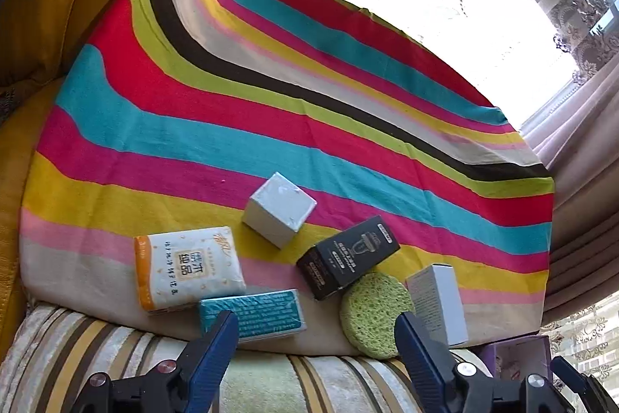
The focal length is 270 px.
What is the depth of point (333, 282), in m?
0.194
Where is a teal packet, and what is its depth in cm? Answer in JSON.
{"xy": [252, 318], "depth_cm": 16.2}
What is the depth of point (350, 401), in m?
0.148
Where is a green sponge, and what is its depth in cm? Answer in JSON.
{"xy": [374, 314], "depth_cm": 21.9}
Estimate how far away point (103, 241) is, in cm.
16.0
